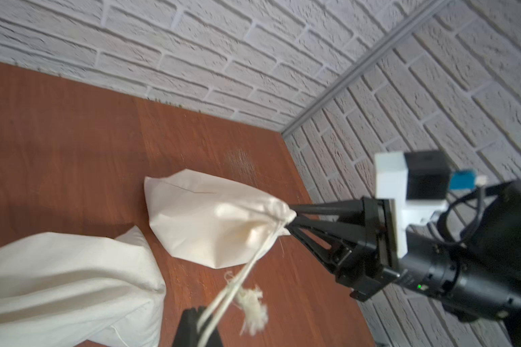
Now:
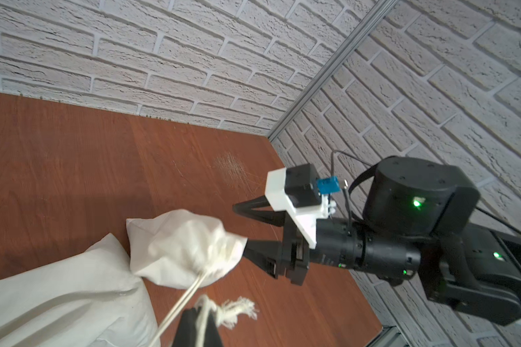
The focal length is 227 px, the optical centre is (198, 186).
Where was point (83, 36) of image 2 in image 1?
[90, 2]
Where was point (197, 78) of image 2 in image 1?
[216, 63]
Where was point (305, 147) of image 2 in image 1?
[321, 149]
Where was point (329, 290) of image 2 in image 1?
[328, 305]
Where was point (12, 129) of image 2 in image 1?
[3, 105]
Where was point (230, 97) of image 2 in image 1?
[249, 87]
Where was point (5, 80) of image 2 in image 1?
out of view
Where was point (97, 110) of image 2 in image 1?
[101, 89]
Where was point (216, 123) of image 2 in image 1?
[230, 113]
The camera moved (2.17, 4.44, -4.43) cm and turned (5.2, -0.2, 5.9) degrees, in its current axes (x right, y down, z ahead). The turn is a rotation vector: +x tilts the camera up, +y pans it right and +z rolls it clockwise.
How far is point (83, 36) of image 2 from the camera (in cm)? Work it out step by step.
Same point in image 1: (90, 2)
Lens distortion: small, but non-square pixels can throw off triangulation
Estimated depth ~ 47.7 cm
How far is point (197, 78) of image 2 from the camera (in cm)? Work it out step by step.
Same point in image 1: (216, 63)
Lens distortion: small, but non-square pixels can throw off triangulation
Estimated depth ~ 64.8 cm
